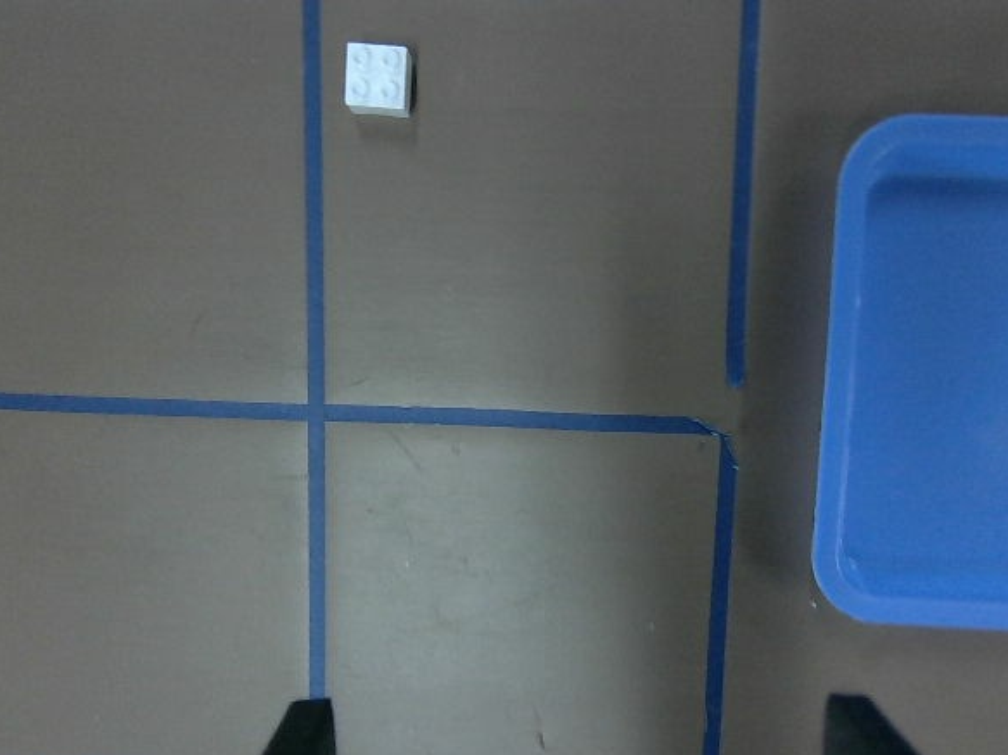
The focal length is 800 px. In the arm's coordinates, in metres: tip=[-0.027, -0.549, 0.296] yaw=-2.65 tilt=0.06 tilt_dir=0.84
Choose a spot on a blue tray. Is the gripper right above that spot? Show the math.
Blue tray: at (944, 436)
Where the gripper would land: (571, 449)
Gap right in the image ≈ 0.211 m
Gap up in the image ≈ 0.009 m
Image right, in the arm's axes = (cos(yaw), sin(yaw)) = (cos(-2.65), sin(-2.65)) = (-0.882, -0.472)
Image up, in the arm's axes = (-sin(yaw), cos(yaw)) = (0.472, -0.882)
Move = gap right × image right + gap up × image up = 0.211 × (-0.882, -0.472) + 0.009 × (0.472, -0.882) = (-0.182, -0.108) m
Goal = tip + move = (-0.027, -0.549) + (-0.182, -0.108) = (-0.209, -0.657) m
Length of the move = √((-0.182)² + (-0.108)²) = 0.212 m
Lined up (within 0.02 m)? 0.212 ≥ 0.02, so no
